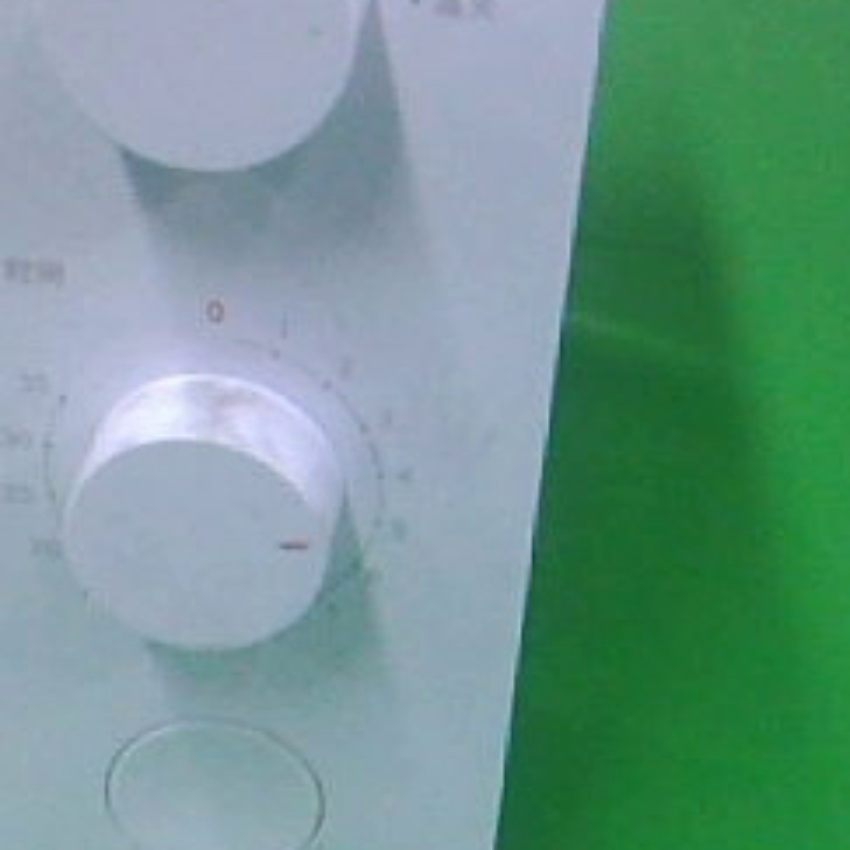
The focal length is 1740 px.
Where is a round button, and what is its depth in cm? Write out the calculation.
Position in the image: (215, 799)
Endpoints: (110, 802), (323, 802)
Span in pixels = 323 − 110 = 213 px
Actual span ≈ 3.5 cm
Depth = focal length × actual span / span in pixels = 1740 × 3.5 / 213 = 28.6 cm
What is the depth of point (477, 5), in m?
0.214
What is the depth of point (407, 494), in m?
0.253
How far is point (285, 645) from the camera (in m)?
0.268
